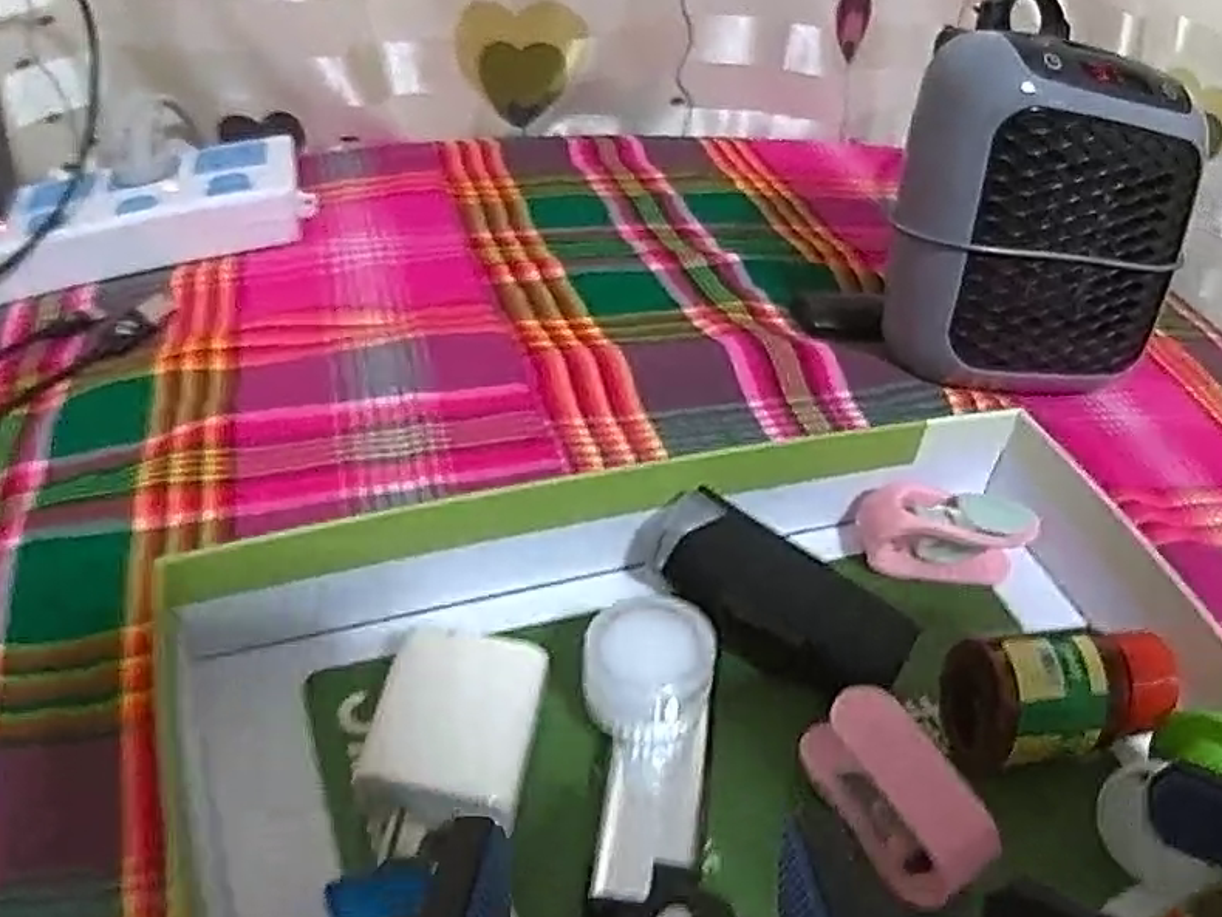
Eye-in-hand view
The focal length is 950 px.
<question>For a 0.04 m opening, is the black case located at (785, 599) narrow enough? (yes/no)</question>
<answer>Yes.</answer>
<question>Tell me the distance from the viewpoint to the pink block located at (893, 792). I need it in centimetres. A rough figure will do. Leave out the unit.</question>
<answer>18</answer>
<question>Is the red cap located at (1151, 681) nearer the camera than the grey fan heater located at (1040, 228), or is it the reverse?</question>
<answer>red cap</answer>
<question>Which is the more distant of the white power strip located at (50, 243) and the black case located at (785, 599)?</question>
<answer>white power strip</answer>
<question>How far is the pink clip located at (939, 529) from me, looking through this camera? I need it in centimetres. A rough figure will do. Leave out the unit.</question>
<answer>24</answer>
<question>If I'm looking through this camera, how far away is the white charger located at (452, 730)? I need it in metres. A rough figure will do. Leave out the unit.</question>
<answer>0.19</answer>
